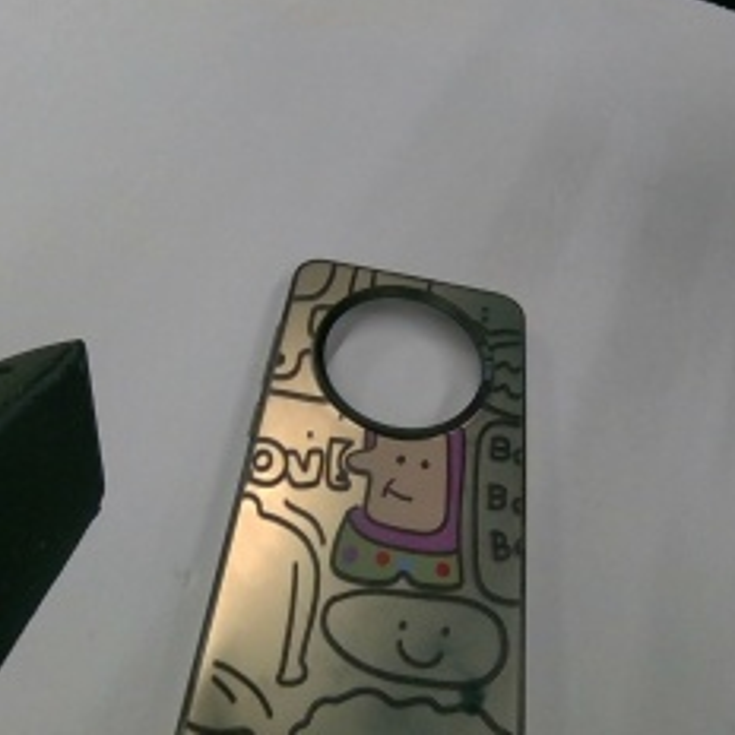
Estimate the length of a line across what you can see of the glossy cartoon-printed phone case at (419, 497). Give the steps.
True span: about 7.8 cm
Edges: (239, 497), (521, 497)
Apparent span = 521 - 239 = 282 px
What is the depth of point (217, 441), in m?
0.204
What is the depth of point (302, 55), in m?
0.316
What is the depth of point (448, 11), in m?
0.351
